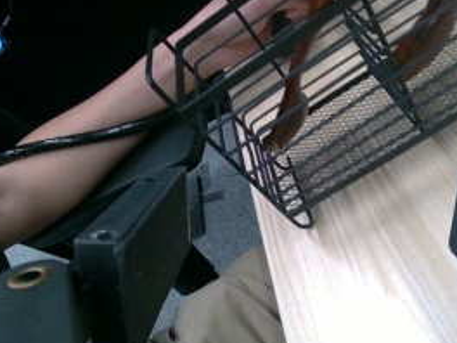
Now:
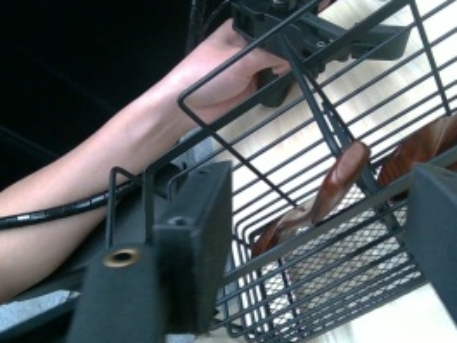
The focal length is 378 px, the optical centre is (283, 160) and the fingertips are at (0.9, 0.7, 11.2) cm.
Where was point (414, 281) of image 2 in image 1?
[412, 140]
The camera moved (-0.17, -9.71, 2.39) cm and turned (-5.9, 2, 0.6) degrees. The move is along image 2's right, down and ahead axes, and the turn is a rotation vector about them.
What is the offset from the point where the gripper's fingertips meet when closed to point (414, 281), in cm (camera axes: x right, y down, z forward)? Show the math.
Same point in image 1: (412, 140)
Lens distortion: small
With the camera's turn undone = (412, 140) rotated by (5.9, -2, -0.6) degrees = (398, 100)
Shift in y = 100 - 281 = -181 px
Pixels from centre = 100 - 160 = -60 px
Depth = (focal length * move down - pixels from centre * move ahead) / shift = (378 * (-9.71) - (-60) * 2.39) / (-181) = (-3670.38 - (-143.4)) / (-181) = -3526.98 / (-181) = 19.5 cm
Right of the camera = (x - centre x) * depth / focal length = (414 - 283) * 19.5 / 378 = 6.8 cm
Down from the camera = (y - centre y) * depth / focal length = (281 - 160) * 19.5 / 378 = 6.2 cm
Offset = (right, down, depth) - fingertips = (6.8, 6.2, 19.5) - (0.9, 0.7, 11.2) = (5.9, 5.5, 8.3) cm
If I closed now, would that point be between the fingertips? no
